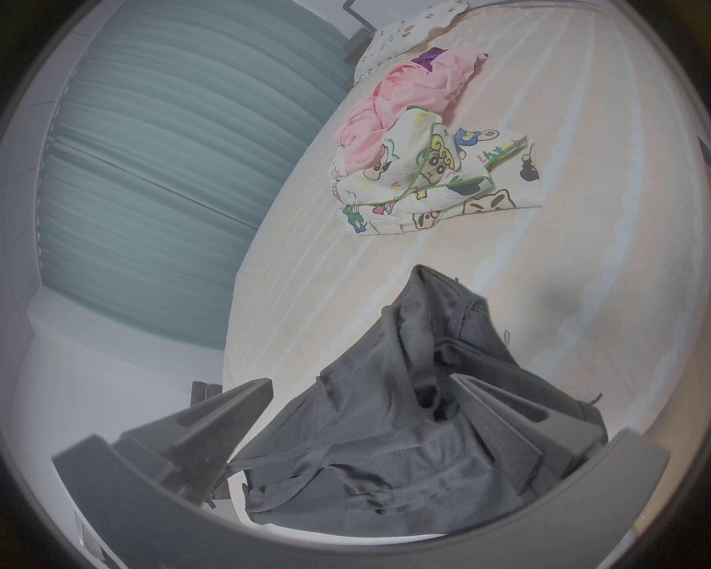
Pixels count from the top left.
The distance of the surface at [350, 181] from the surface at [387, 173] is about 65 mm.
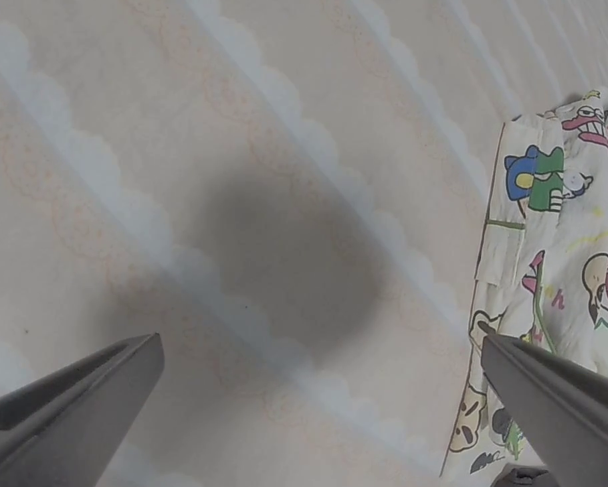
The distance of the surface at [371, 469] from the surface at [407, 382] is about 54 mm.
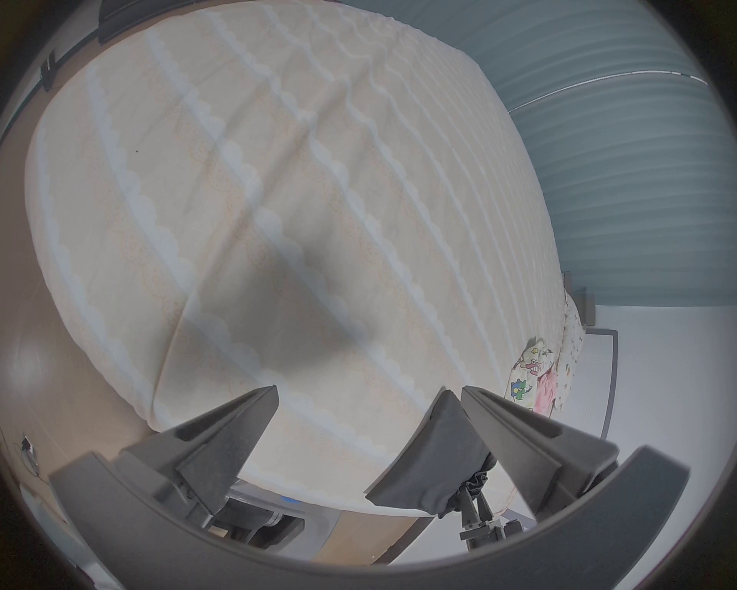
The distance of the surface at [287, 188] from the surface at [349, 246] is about 68 mm.
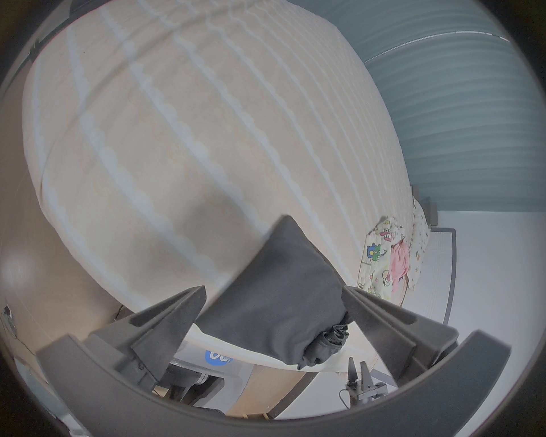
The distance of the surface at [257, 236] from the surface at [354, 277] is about 301 mm.
